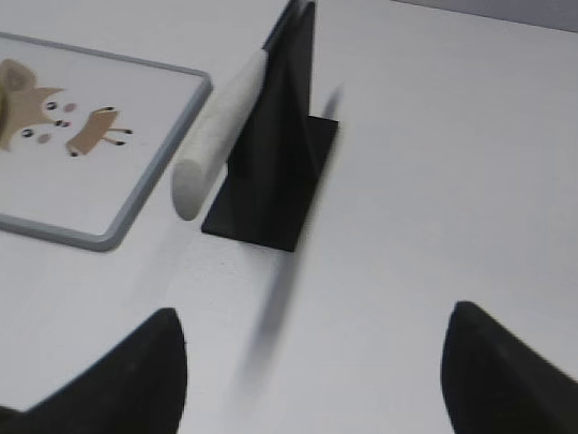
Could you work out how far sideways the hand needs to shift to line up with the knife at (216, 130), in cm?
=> left by 5.1 centimeters
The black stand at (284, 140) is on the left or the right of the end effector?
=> left
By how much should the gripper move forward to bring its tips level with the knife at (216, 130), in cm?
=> approx. 18.3 centimeters
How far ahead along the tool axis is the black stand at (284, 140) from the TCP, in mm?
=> approx. 311 millimeters
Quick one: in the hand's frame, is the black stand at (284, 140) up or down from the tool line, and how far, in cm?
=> down by 2.9 centimeters
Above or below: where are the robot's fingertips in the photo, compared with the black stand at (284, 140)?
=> below
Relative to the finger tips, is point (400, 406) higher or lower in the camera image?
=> lower
